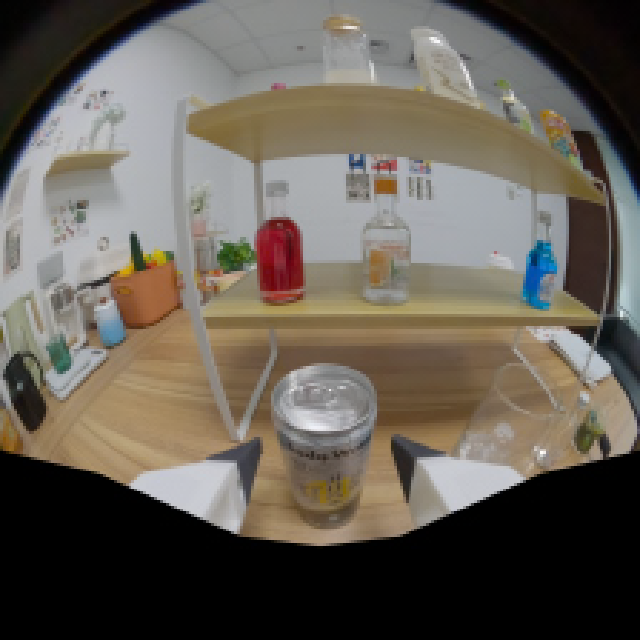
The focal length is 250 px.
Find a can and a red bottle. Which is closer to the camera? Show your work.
Can: pixel (324, 415), depth ~ 11.0 cm
Red bottle: pixel (278, 241), depth ~ 18.0 cm
Depths: 11.0 < 18.0
Answer: can
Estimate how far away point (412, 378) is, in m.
0.35
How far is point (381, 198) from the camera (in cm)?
16.8
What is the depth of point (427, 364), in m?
0.38
